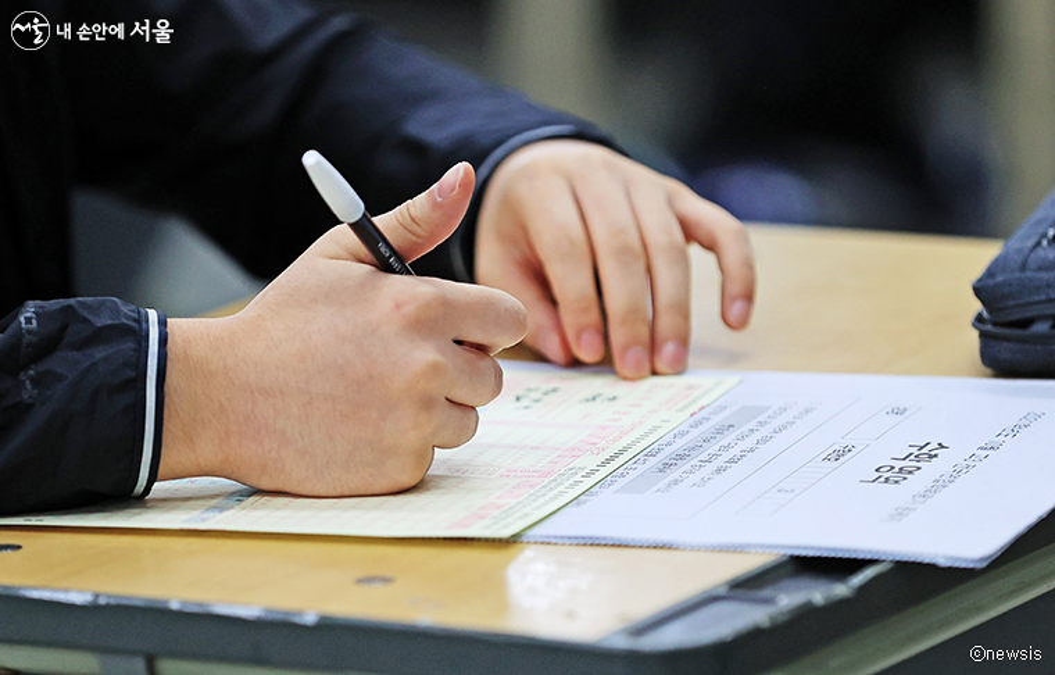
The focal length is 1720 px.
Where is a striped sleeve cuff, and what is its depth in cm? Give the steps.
Position in the image: (152, 397)
Edge pixels: (146, 495), (156, 310)
Apparent size = sqrt((156 - 146)^2 + (495 - 310)^2) = 185 px
Physical size ≈ 6.3 cm
Distance from the camera = focal length * physical size / apparent size = 1720 * 6.3 / 185 = 58.6 cm
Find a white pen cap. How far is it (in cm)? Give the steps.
Position in the image: (333, 188)
Edge pixels: (306, 153), (357, 220)
Apparent size = sqrt((357 - 306)^2 + (220 - 153)^2) = 84 px
Physical size ≈ 2.8 cm
Distance from the camera = focal length * physical size / apparent size = 1720 * 2.8 / 84 = 57.3 cm
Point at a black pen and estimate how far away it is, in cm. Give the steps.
Position in the image: (353, 211)
Edge pixels: (304, 153), (411, 275)
Apparent size = sqrt((411 - 304)^2 + (275 - 153)^2) = 162 px
Physical size ≈ 5.5 cm
Distance from the camera = focal length * physical size / apparent size = 1720 * 5.5 / 162 = 58.4 cm
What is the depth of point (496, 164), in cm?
83.5
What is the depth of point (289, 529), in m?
0.556
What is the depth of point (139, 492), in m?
0.594
